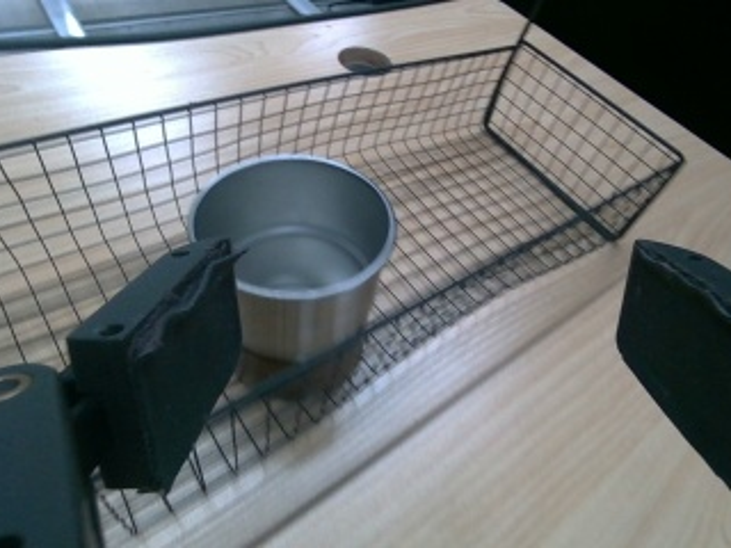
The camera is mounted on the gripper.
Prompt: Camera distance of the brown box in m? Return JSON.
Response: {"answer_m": null}

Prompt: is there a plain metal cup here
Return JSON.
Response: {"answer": true}

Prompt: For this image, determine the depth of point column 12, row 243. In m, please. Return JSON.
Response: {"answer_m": 0.266}

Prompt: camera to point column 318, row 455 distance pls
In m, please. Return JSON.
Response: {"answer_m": 0.222}

